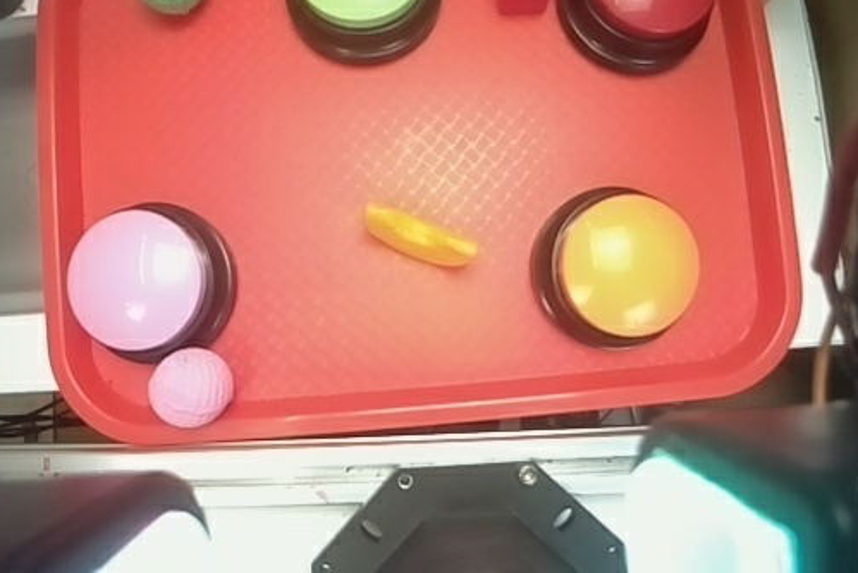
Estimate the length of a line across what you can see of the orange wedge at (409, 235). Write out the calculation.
True span ~ 5.8 cm
Opposite edges: (365, 217), (470, 261)
Span in the image = sqrt((470 - 365)**2 + (261 - 217)**2) = 114 px
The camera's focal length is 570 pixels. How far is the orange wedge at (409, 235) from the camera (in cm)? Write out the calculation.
Depth = focal length * true span / span in the image = 570 * 5.8 / 114 = 29.0 cm
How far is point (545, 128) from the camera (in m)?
0.32
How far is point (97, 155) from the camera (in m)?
0.32
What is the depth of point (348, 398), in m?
0.31
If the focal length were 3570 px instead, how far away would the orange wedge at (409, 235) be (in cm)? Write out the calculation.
Depth = focal length * true span / span in the image = 3570 * 5.8 / 114 = 181.6 cm
